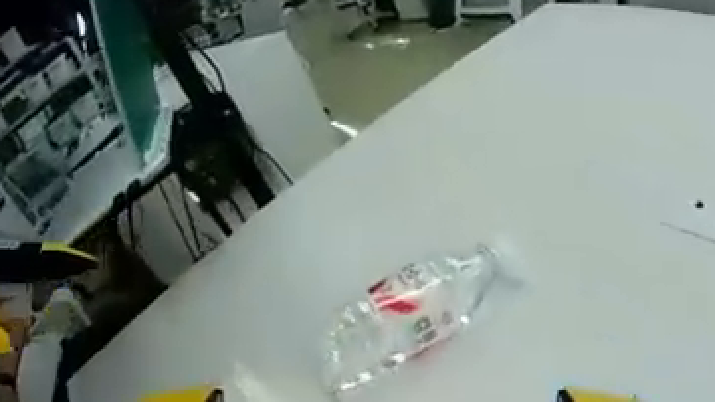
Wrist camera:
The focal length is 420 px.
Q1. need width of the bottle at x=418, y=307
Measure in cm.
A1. 6.0

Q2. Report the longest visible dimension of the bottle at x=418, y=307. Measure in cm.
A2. 14.8

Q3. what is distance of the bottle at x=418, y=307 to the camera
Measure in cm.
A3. 27.6

